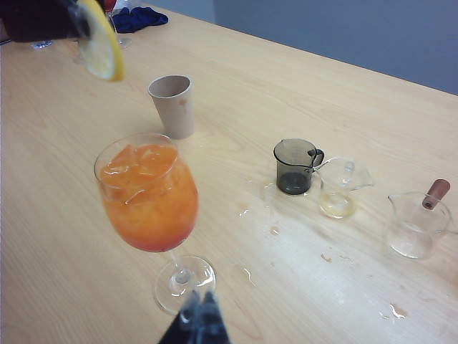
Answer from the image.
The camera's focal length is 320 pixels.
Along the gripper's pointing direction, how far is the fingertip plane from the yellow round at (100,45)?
15.5 centimeters.
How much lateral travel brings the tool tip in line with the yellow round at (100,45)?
Left by 7.8 centimeters.
